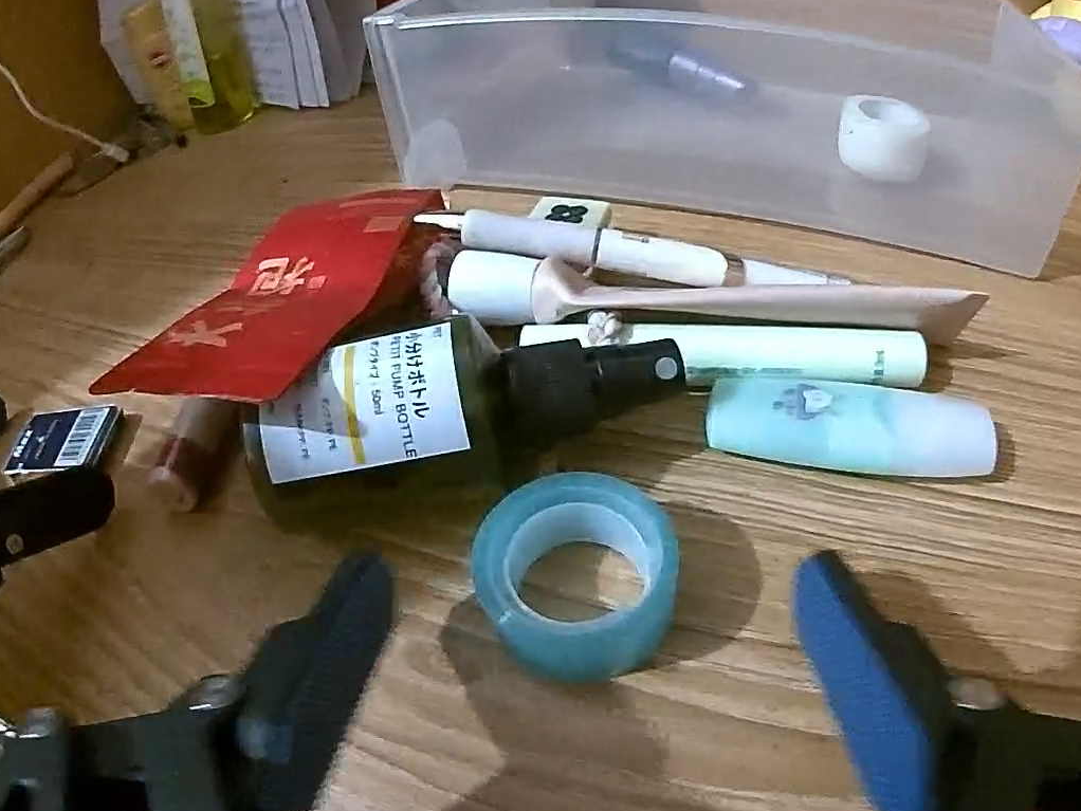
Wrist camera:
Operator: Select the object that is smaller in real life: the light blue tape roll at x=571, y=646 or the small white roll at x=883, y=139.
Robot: small white roll
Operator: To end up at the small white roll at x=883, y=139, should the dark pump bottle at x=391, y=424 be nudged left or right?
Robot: right
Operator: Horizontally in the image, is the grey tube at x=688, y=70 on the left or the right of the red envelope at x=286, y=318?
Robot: right
